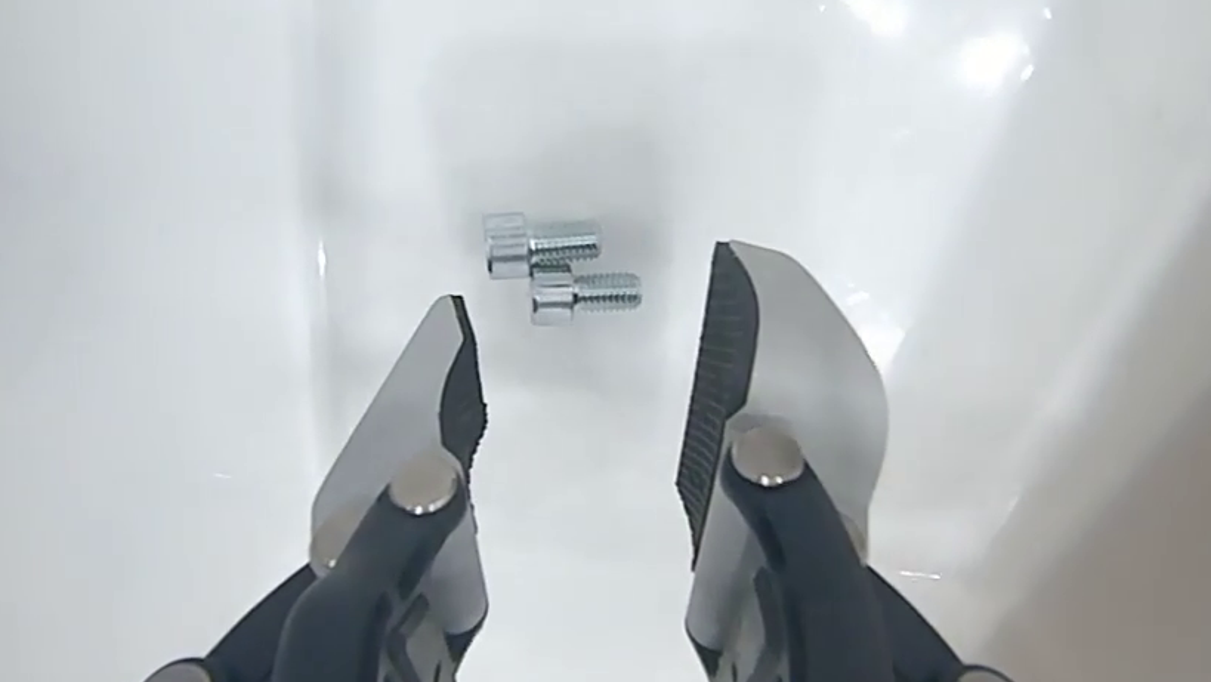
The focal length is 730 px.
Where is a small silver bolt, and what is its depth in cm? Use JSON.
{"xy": [518, 246], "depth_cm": 14.9}
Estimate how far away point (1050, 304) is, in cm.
15.8
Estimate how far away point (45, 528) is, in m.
0.19
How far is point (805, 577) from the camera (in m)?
0.07
